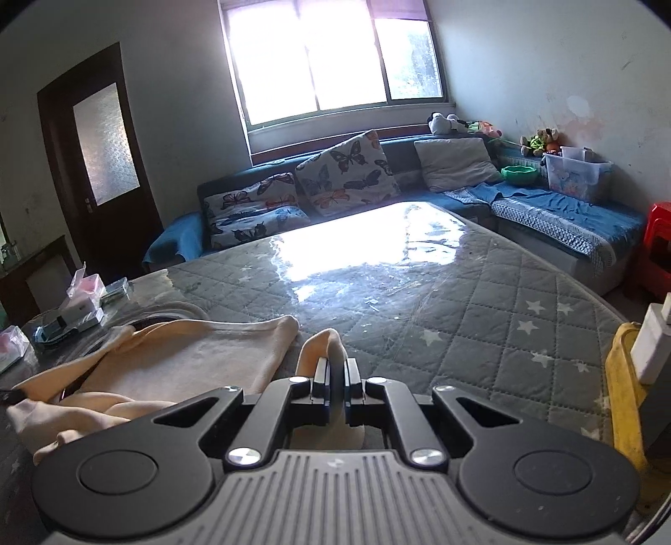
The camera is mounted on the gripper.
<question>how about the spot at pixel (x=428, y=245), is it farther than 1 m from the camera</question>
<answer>No</answer>
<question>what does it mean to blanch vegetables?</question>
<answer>boil briefly, then chill in ice water</answer>
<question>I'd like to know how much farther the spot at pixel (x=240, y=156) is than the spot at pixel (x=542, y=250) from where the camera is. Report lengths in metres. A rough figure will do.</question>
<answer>Seen from the camera, the spot at pixel (x=240, y=156) lies further off than the spot at pixel (x=542, y=250) by about 0.7 m.</answer>
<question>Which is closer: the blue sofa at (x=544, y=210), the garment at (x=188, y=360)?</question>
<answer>In the depth comparison of the blue sofa at (x=544, y=210) and the garment at (x=188, y=360), the closer one is the garment.</answer>
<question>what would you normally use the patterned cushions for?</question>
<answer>they're for leaning on and getting comfy when you sit down.</answer>
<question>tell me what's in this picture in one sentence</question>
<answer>a black gripper is over a table with a grey quilted, star-patterned cover and a cream cloth on it, with a blue sofa, cushions and a bright window behind.</answer>
